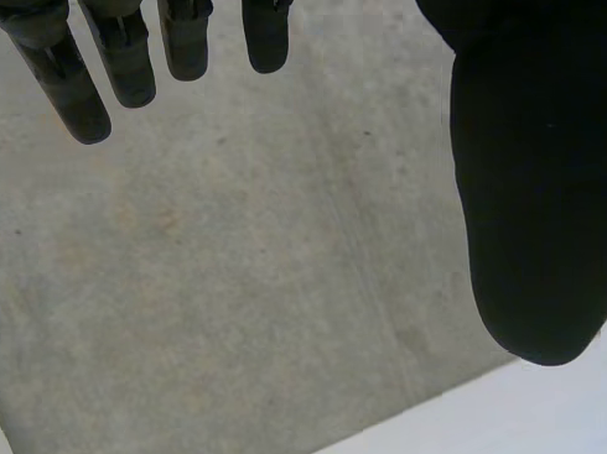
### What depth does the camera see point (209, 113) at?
0.707m

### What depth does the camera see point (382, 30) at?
0.758m

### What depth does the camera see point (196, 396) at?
0.696m

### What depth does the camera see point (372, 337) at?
0.747m

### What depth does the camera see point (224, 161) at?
0.710m

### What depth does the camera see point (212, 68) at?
0.708m

